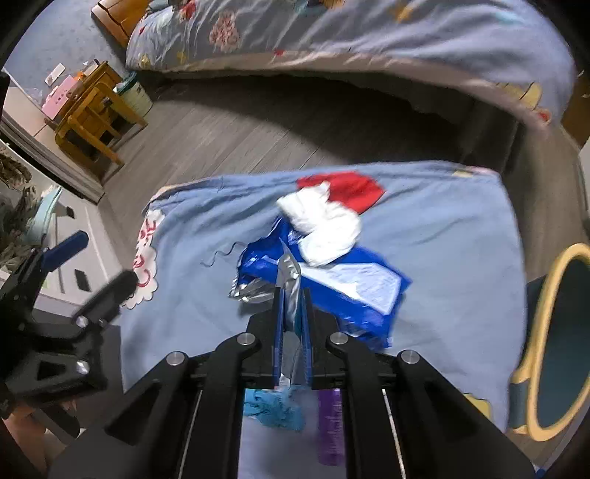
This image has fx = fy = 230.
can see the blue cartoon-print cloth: yes
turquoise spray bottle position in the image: turquoise spray bottle not visible
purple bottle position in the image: [330, 427]
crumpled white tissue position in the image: [325, 225]
